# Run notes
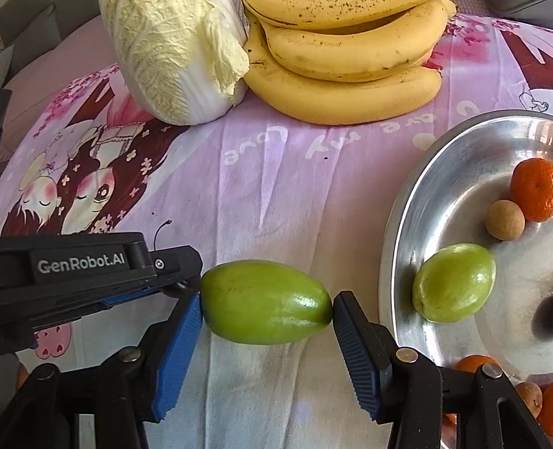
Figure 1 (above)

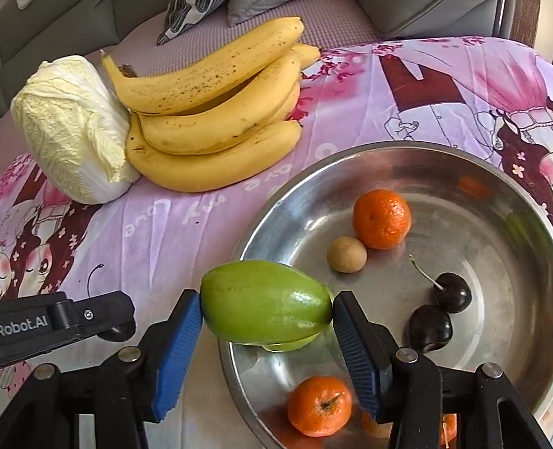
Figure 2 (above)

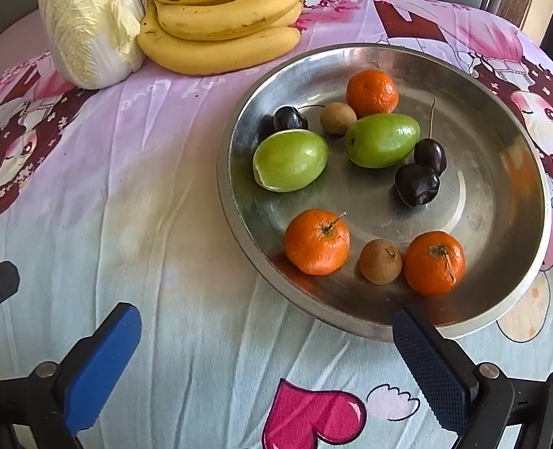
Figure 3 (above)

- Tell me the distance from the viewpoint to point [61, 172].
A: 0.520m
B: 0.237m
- B: 0.237m
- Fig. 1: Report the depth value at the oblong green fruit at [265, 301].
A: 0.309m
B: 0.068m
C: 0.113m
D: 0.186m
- C: 0.113m
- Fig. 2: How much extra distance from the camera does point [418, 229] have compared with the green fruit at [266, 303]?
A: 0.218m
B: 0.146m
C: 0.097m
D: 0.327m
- C: 0.097m
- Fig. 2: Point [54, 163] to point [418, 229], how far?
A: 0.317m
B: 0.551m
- A: 0.317m
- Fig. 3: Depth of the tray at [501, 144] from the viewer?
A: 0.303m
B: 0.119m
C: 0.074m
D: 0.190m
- D: 0.190m
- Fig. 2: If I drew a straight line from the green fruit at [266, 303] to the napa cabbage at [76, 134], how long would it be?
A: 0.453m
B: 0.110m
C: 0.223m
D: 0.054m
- C: 0.223m
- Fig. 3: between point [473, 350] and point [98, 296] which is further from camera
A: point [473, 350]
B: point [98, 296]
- B: point [98, 296]
